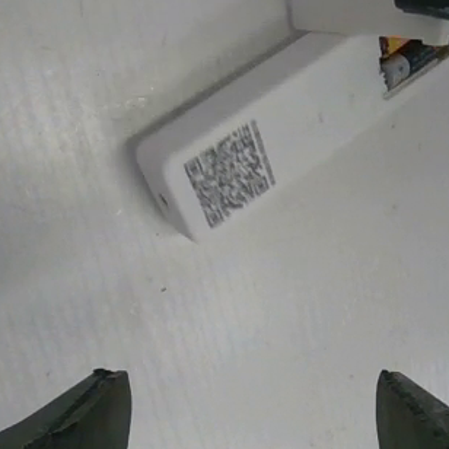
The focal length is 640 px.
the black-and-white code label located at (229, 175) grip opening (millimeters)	27
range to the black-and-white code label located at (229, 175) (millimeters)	211
